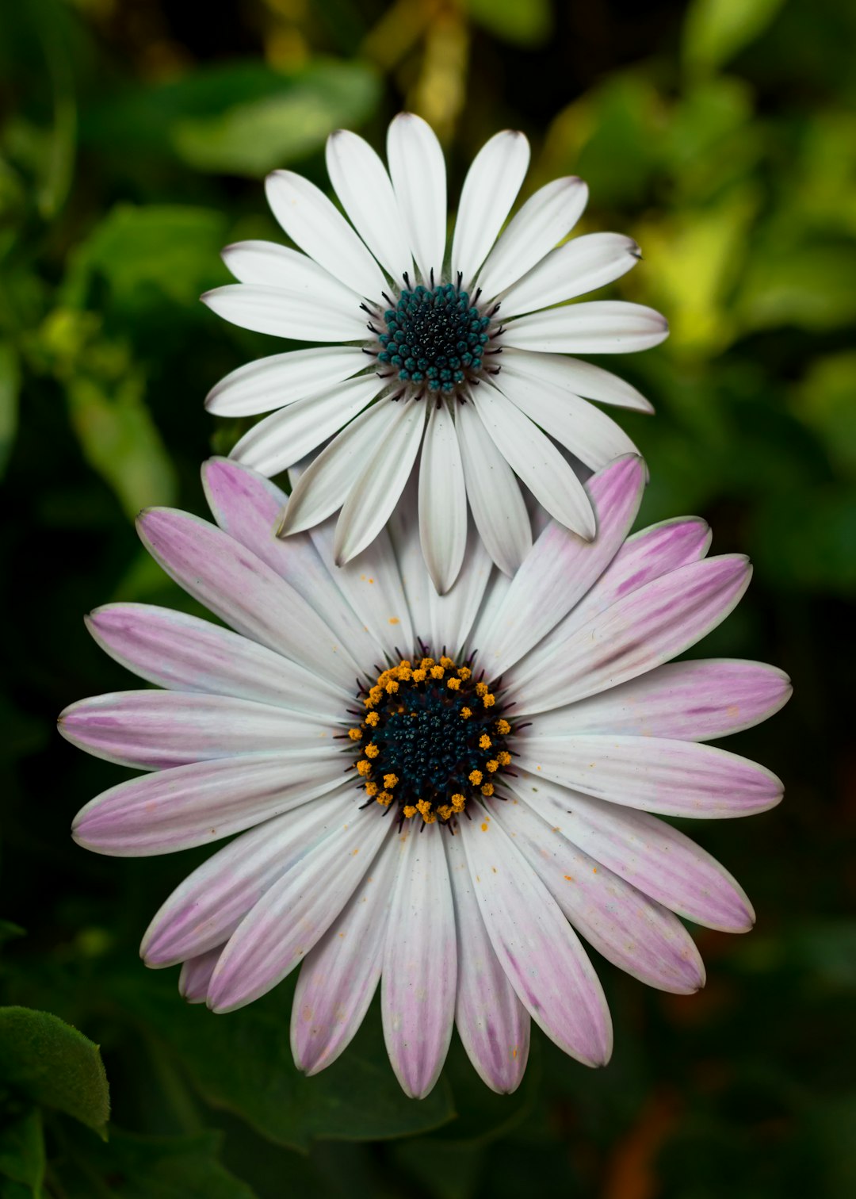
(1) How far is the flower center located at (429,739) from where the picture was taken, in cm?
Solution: Close to 15.2 cm.
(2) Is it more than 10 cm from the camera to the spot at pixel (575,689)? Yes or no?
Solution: yes
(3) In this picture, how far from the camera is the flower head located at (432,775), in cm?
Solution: Close to 15.1 cm.
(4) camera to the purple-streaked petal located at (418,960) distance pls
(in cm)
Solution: That's 14.4 cm.
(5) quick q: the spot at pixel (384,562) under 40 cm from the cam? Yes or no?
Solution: yes
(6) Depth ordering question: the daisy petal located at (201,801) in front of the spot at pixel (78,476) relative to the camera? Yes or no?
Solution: yes
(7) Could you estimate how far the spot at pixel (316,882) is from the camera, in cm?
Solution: The spot at pixel (316,882) sits about 14.5 cm away.
